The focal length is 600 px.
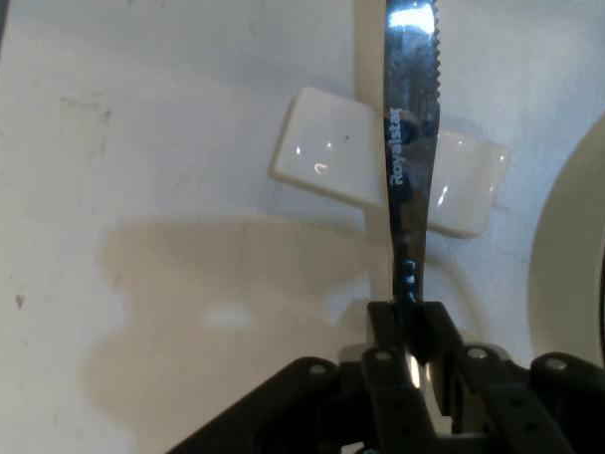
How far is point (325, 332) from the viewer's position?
0.722ft

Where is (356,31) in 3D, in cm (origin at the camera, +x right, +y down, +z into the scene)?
(1.9, -7.0, 21.6)

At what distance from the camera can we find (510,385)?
115mm

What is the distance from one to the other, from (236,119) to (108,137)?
0.158 ft

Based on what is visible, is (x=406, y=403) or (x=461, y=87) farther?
(x=461, y=87)

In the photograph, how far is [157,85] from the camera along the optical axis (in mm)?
222

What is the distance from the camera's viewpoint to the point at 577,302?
213mm

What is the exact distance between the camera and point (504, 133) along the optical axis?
0.698 feet

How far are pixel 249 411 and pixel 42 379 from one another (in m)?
0.14

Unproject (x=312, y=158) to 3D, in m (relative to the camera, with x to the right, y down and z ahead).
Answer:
(0.004, -0.023, 0.205)

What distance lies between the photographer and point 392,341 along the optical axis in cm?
15.2

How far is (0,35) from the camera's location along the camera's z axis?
8.90 inches

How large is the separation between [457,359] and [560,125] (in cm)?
11.3

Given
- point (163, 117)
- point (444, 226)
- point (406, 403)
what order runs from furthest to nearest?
point (163, 117), point (444, 226), point (406, 403)

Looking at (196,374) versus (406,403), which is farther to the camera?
(196,374)

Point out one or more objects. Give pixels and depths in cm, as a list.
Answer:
- knife (411, 142): 17.6 cm

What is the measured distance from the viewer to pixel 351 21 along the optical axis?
21.6 cm

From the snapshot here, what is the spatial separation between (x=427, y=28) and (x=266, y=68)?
6.7cm
